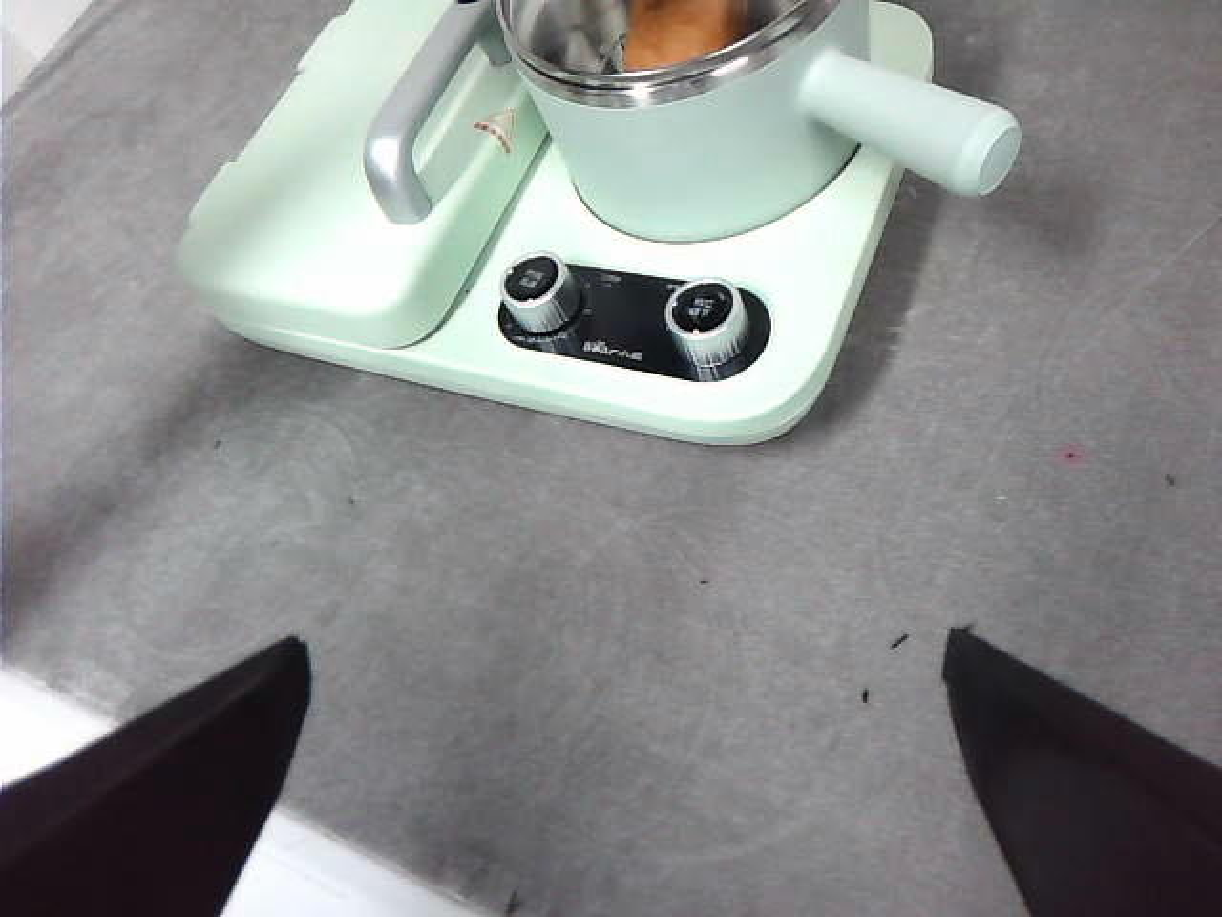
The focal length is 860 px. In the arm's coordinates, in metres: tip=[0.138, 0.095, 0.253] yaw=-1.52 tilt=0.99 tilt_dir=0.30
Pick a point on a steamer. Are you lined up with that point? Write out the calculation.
Steamer: pixel (707, 151)
Where the gripper would land if lowered vertically: (850, 877)
Gap right in the image ~ -0.009 m
Gap up in the image ~ 0.259 m
Image right, in the arm's axes = (cos(yaw), sin(yaw)) = (cos(-1.52), sin(-1.52)) = (0.051, -0.999)
Image up, in the arm's axes = (-sin(yaw), cos(yaw)) = (0.999, 0.051)
Move = gap right * image right + gap up * image up = -0.009 * (0.051, -0.999) + 0.259 * (0.999, 0.051) = (0.258, 0.022) m
New position = tip + move = (0.138, 0.095) + (0.258, 0.022) = (0.396, 0.117) m
Length of the move = sqrt(0.258**2 + 0.022**2) = 0.259 m
Lined up (within 0.02 m)? 0.259 >= 0.02, so no
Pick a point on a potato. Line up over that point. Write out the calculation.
Potato: pixel (669, 29)
Where the gripper would land if lowered vertically: (850, 877)
Gap right in the image ~ -0.016 m
Gap up in the image ~ 0.303 m
Image right, in the arm's axes = (cos(yaw), sin(yaw)) = (cos(-1.52), sin(-1.52)) = (0.051, -0.999)
Image up, in the arm's axes = (-sin(yaw), cos(yaw)) = (0.999, 0.051)
Move = gap right * image right + gap up * image up = -0.016 * (0.051, -0.999) + 0.303 * (0.999, 0.051) = (0.302, 0.031) m
New position = tip + move = (0.138, 0.095) + (0.302, 0.031) = (0.440, 0.126) m
Length of the move = sqrt(0.302**2 + 0.031**2) = 0.304 m
Lined up to begin with (within 0.02 m)? 0.304 >= 0.02, so no
